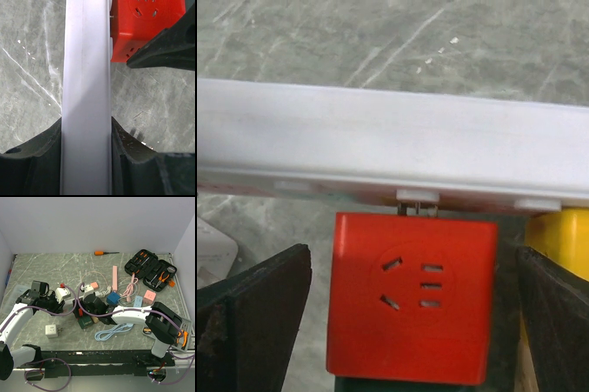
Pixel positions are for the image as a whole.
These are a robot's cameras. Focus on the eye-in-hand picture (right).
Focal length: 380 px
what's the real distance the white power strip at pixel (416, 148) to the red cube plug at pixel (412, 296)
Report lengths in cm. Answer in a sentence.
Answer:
Measured point to point, the white power strip at pixel (416, 148) and the red cube plug at pixel (412, 296) are 5.3 cm apart.
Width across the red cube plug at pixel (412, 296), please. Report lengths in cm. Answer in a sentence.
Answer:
In reality, the red cube plug at pixel (412, 296) is 5.8 cm wide.
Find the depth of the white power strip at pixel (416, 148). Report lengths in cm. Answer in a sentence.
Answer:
The z-distance from the camera to the white power strip at pixel (416, 148) is 11.6 cm.
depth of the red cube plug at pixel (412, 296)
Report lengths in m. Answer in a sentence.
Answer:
The red cube plug at pixel (412, 296) has a depth from the camera of 0.134 m.
